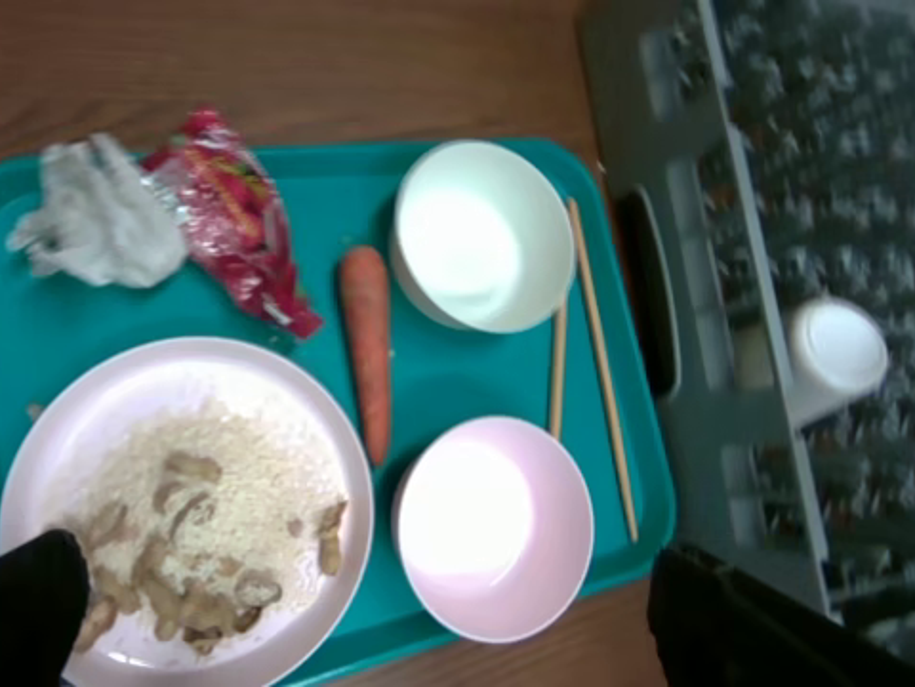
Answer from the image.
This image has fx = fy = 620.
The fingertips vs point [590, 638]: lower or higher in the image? higher
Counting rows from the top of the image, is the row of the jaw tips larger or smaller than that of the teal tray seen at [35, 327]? larger
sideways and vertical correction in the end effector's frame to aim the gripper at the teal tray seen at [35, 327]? 17.9 centimetres to the left / 6.4 centimetres down
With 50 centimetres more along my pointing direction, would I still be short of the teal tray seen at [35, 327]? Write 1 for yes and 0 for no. 0
